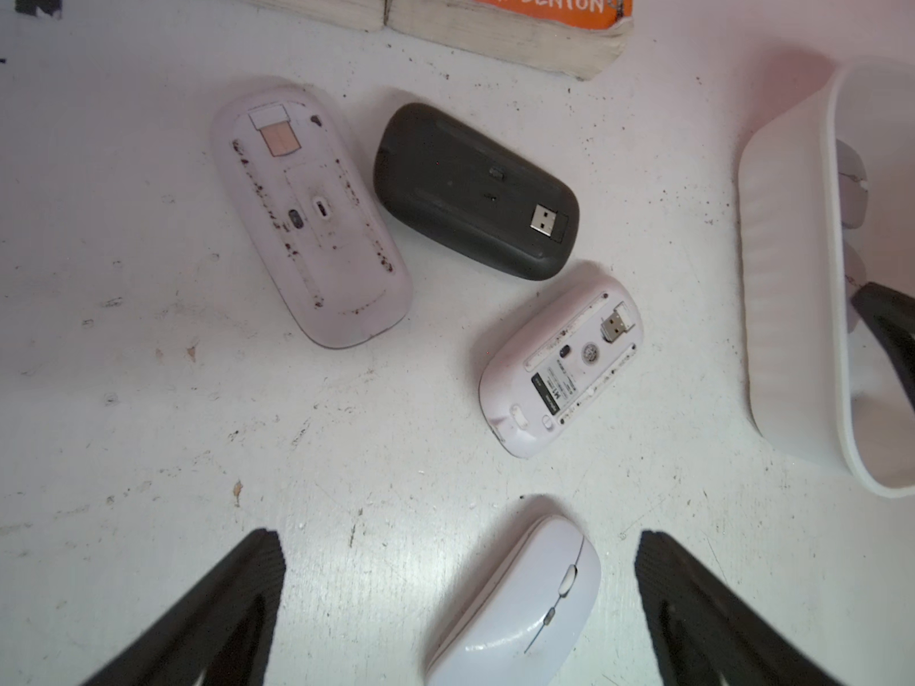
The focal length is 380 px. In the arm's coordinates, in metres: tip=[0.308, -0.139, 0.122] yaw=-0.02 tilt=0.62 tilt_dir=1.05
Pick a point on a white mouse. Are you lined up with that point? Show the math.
White mouse: at (510, 641)
Spot straight below the gripper: (402, 454)
Gap right in the image: about 0.050 m
Gap up in the image: about -0.084 m
Image right, in the arm's axes = (cos(yaw), sin(yaw)) = (cos(-0.02), sin(-0.02)) = (1.000, -0.020)
Image up, in the arm's axes = (-sin(yaw), cos(yaw)) = (0.020, 1.000)
Move = gap right * image right + gap up * image up = 0.050 * (1.000, -0.020) + (-0.084) * (0.020, 1.000) = (0.048, -0.085) m
New position = tip + move = (0.308, -0.139) + (0.048, -0.085) = (0.356, -0.224) m
Distance to move = sqrt(0.048^2 + (-0.085)^2) = 0.098 m
Lined up (within 0.02 m)? 0.098 >= 0.02, so no
